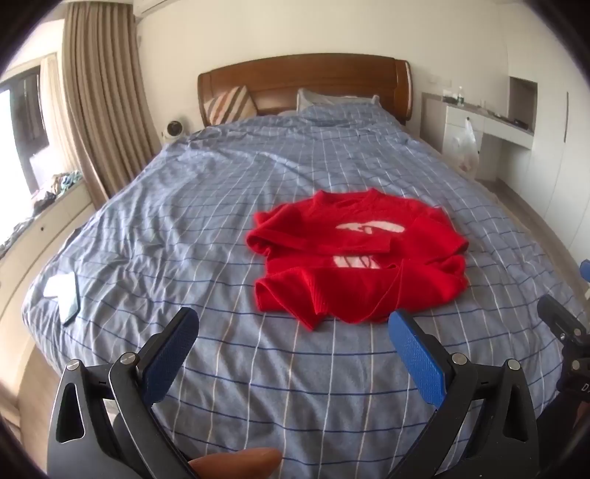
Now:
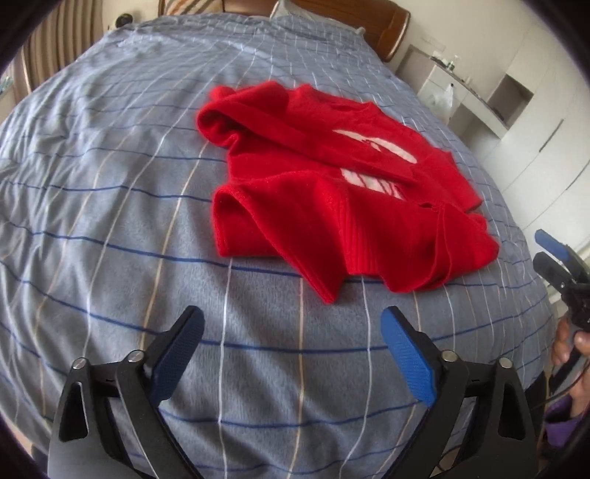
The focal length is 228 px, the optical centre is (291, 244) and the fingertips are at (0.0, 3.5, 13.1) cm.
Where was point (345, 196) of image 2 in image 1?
[315, 277]
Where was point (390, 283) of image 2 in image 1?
[345, 320]
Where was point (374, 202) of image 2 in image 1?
[341, 275]
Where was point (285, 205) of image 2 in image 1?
[287, 286]
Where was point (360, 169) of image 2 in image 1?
[346, 253]
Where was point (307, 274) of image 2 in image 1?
[298, 318]
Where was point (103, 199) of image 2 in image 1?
[200, 286]
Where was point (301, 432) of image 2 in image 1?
[289, 395]
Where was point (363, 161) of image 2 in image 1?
[349, 247]
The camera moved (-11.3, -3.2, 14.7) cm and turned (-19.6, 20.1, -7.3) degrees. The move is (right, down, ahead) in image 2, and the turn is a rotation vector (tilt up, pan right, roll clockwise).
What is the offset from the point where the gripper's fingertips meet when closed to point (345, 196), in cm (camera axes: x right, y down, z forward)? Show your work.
Match in image 1: (315, 277)
Lens distortion: small
Without the rotation = (315, 277) rotated by (19.6, -20.1, 7.3) degrees = (234, 195)
Parallax in x = 234 - 345 = -111 px
Pixels from centre = 234 - 291 = -57 px
Depth = (focal length * move right - pixels from centre * move ahead) / parallax = (228 * (-11.3) - (-57) * 14.7) / (-111) = (-2576.4 - (-837.9)) / (-111) = -1738.5 / (-111) = 15.7 cm
Right of the camera = (x - centre x) * depth / focal length = (345 - 291) * 15.7 / 228 = 3.7 cm
Down from the camera = (y - centre y) * depth / focal length = (196 - 244) * 15.7 / 228 = -3.3 cm
Offset = (right, down, depth) - fingertips = (3.7, -3.3, 15.7) - (0.0, 3.5, 13.1) = (3.7, -6.8, 2.6) cm
Between the fingers? no
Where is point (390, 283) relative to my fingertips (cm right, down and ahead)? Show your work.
Match in image 1: (345, 320)
Lens distortion: small
Without the rotation = (345, 320) rotated by (19.6, -20.1, 7.3) degrees = (258, 239)
Parallax in x = 258 - 390 = -132 px
Pixels from centre = 258 - 291 = -33 px
Depth = (focal length * move right - pixels from centre * move ahead) / parallax = (228 * (-11.3) - (-33) * 14.7) / (-132) = (-2576.4 - (-485.1)) / (-132) = -2091.3 / (-132) = 15.8 cm
Right of the camera: about 7.4 cm
Down from the camera: about 2.9 cm
Offset = (right, down, depth) - fingertips = (7.4, 2.9, 15.8) - (0.0, 3.5, 13.1) = (7.4, -0.6, 2.7) cm
Between the fingers? no
